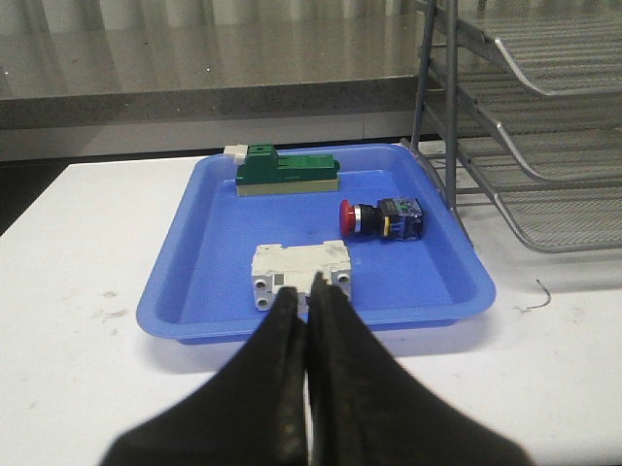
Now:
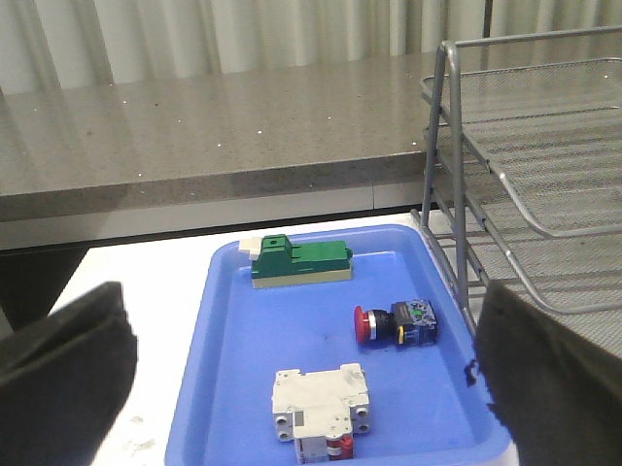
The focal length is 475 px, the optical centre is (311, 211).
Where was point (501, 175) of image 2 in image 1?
[498, 41]
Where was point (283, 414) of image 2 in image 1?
[262, 276]
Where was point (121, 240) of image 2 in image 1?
[103, 158]
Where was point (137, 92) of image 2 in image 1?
[127, 35]
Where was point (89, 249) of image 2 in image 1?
[69, 165]
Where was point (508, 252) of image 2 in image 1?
[499, 125]
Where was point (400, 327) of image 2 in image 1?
[386, 218]
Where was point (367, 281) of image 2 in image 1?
[354, 192]
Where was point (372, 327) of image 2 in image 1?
[357, 219]
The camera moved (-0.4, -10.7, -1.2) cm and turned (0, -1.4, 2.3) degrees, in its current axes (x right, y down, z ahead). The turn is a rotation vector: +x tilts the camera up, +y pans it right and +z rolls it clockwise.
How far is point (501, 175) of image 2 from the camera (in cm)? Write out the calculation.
Match in image 1: (498, 41)
Lens distortion: small
Corrected for the turn = (498, 41) rotated by (0, 1.4, -2.3) degrees = (504, 32)
Parallax in y = 32 - 175 = -143 px
Pixels from centre = 32 - 211 = -179 px
Depth = (focal length × move down - pixels from centre × move ahead) / parallax = (475 × (-10.7) - (-179) × (-1.2)) / (-143) = (-5082.5 - 214.8) / (-143) = -5297.3 / (-143) = 37.0 cm
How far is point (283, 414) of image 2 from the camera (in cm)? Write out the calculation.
Match in image 1: (262, 276)
Lens distortion: small
Corrected for the turn = (262, 276) rotated by (0, 1.4, -2.3) degrees = (276, 278)
Parallax in y = 278 - 414 = -136 px
Pixels from centre = 278 - 211 = 67 px
Depth = (focal length × move down - pixels from centre × move ahead) / parallax = (475 × (-10.7) - 67 × (-1.2)) / (-136) = (-5082.5 - (-80.4)) / (-136) = -5002.1 / (-136) = 36.8 cm
